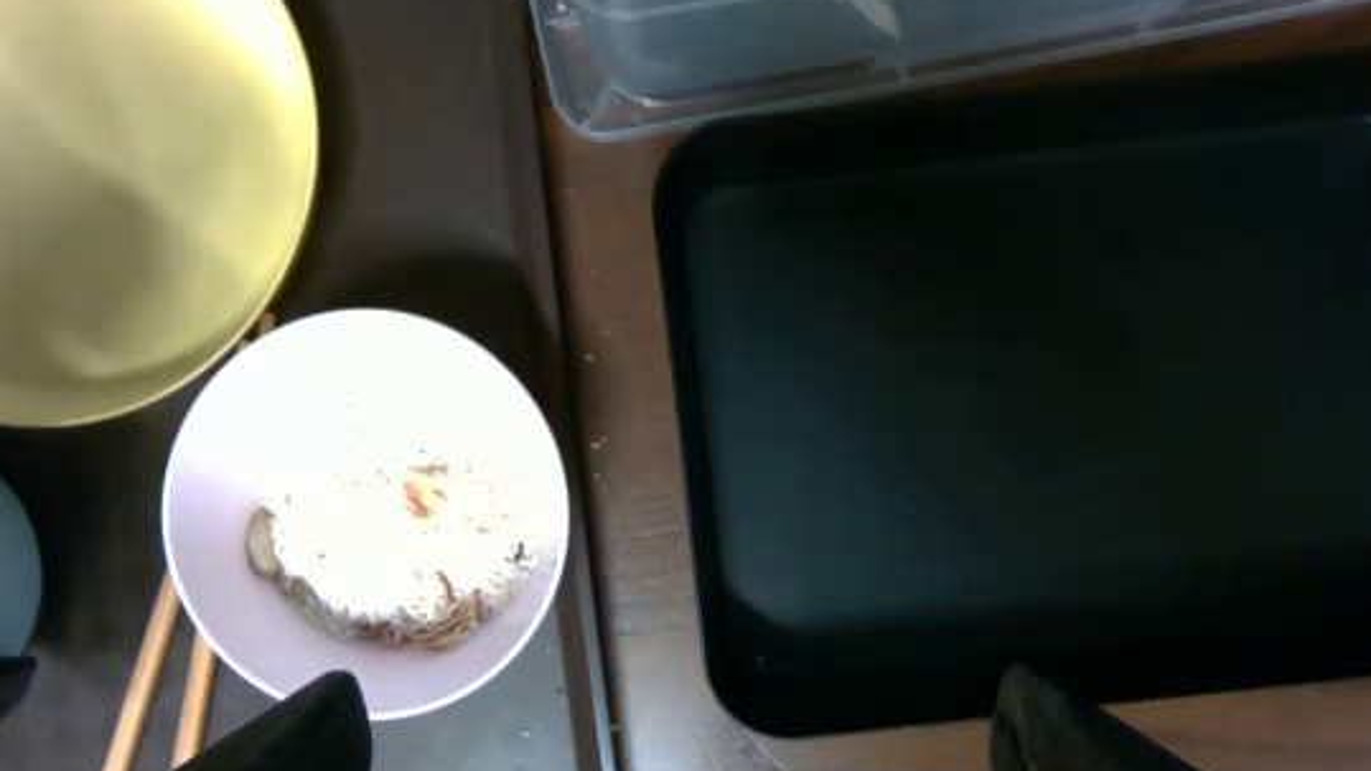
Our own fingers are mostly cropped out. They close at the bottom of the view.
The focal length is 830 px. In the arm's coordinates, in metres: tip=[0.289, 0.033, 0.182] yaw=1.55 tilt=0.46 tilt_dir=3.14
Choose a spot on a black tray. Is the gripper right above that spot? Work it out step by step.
Black tray: pixel (1074, 324)
Spot straight below the gripper: (673, 556)
Offset right in the picture ~ 0.138 m
Offset up in the picture ~ 0.081 m
Picture right, in the arm's axes = (cos(yaw), sin(yaw)) = (cos(1.55), sin(1.55)) = (0.021, 1.000)
Picture up, in the arm's axes = (-sin(yaw), cos(yaw)) = (-1.000, 0.021)
Move = offset right * picture right + offset up * picture up = 0.138 * (0.021, 1.000) + 0.081 * (-1.000, 0.021) = (-0.078, 0.140) m
Goal = tip + move = (0.289, 0.033) + (-0.078, 0.140) = (0.211, 0.173) m
Length of the move = sqrt((-0.078)**2 + 0.140**2) = 0.160 m
Lined up (within 0.02 m)? 0.160 >= 0.02, so no
